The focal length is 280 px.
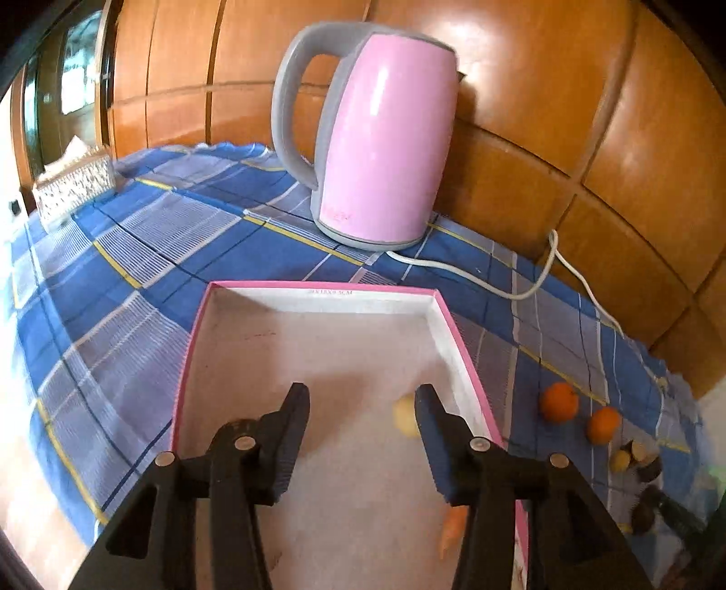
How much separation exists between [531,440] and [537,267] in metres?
0.29

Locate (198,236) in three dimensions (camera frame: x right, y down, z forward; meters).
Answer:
(-0.187, -0.092, 0.275)

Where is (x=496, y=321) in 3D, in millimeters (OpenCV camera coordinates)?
(142, 6, 268)

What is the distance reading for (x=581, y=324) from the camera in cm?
31.7

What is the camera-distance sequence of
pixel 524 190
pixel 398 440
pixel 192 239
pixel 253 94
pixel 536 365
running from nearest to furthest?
1. pixel 398 440
2. pixel 536 365
3. pixel 192 239
4. pixel 524 190
5. pixel 253 94

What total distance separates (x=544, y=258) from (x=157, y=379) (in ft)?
1.74

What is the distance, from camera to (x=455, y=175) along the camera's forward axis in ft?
1.25

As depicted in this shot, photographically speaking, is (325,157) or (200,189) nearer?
(325,157)

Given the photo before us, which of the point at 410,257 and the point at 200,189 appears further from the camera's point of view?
the point at 200,189

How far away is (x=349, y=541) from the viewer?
0.386 feet

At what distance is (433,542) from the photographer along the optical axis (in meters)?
0.12

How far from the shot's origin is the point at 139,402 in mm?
140

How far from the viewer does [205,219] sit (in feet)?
0.97

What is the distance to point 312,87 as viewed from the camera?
0.36m

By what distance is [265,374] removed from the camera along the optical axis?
179 mm

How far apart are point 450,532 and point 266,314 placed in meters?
0.20

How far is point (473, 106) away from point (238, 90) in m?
0.48

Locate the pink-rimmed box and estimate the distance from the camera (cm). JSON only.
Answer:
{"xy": [447, 327], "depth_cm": 21.1}
